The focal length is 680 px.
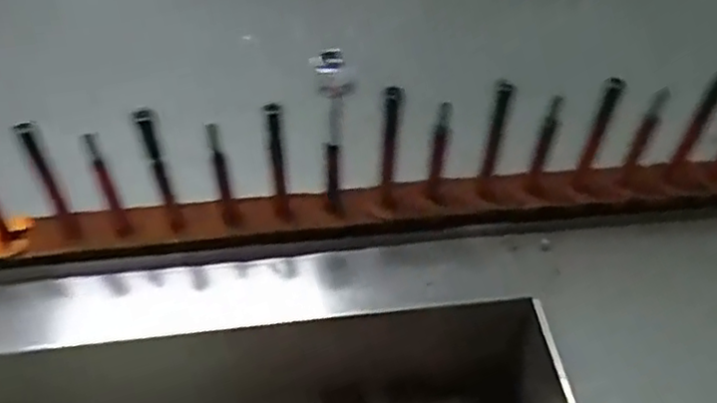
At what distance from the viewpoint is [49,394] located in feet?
2.62

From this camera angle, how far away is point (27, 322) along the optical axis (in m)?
0.72

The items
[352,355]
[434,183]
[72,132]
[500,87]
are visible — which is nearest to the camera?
[500,87]

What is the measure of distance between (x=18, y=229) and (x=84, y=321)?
15.2 centimetres

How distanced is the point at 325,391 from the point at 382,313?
0.12 m

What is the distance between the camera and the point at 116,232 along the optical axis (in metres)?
0.65

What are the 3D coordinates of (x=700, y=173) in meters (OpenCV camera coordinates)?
(0.378, -0.031, 0.742)

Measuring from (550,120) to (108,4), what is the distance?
0.69 m

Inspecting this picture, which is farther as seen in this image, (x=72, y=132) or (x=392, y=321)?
(x=72, y=132)

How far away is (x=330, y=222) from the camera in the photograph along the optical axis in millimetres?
696

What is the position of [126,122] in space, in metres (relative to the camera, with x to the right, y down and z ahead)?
(-0.360, -0.123, 1.058)

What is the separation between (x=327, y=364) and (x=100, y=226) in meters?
0.29

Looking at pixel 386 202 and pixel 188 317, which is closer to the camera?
pixel 386 202

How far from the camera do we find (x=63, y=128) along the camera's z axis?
100.9cm

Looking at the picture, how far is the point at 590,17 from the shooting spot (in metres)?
1.04

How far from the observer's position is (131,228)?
0.65m

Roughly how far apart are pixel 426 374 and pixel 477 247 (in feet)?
0.49

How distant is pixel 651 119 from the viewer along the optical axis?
0.66 metres

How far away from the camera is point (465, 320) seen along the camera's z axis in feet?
2.28

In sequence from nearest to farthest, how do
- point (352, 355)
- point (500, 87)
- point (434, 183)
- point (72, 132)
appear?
1. point (500, 87)
2. point (434, 183)
3. point (352, 355)
4. point (72, 132)

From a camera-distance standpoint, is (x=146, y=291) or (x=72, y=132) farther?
(x=72, y=132)

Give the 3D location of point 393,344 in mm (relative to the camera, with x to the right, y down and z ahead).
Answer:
(38, 155, 728)

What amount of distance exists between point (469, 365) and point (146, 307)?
0.37m
